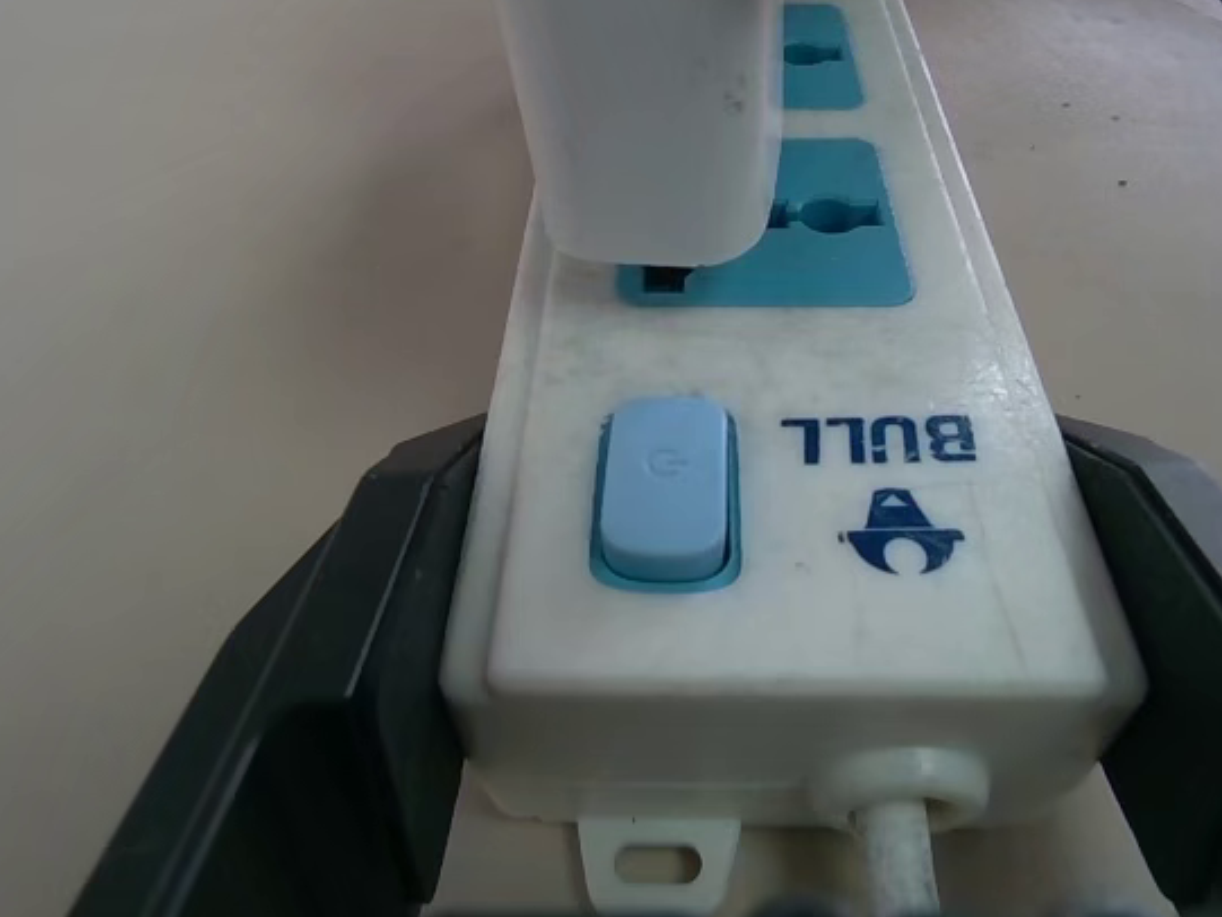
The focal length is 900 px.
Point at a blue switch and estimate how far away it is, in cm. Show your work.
Location: (665, 488)
Endpoints: (595, 493), (739, 493)
Size in pixels = 739 - 595 = 144 px
Real size: about 1.3 cm
Distance = focal length * real size / size in pixels = 900 * 1.3 / 144 = 8.1 cm
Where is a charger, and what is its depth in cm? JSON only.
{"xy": [633, 39], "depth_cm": 7.4}
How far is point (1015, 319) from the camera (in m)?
0.10
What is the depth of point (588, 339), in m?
0.09
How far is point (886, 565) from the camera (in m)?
0.07
